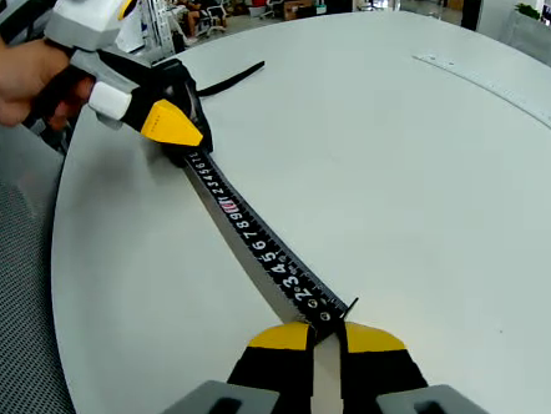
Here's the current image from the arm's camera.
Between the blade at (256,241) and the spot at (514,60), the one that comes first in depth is the blade at (256,241).
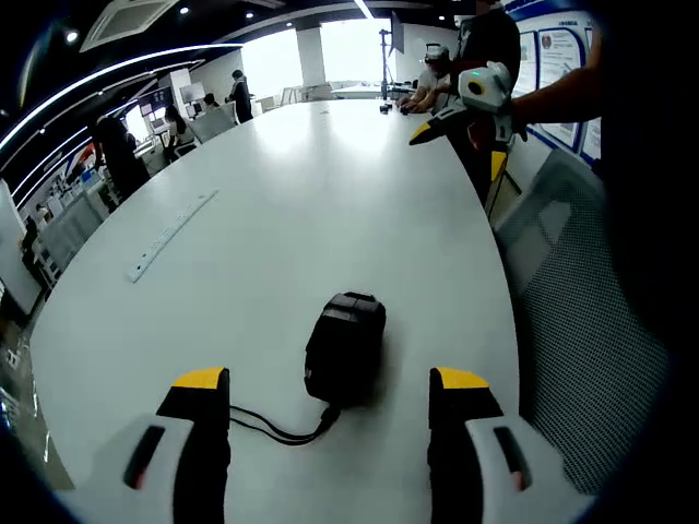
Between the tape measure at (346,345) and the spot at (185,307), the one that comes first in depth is the tape measure at (346,345).
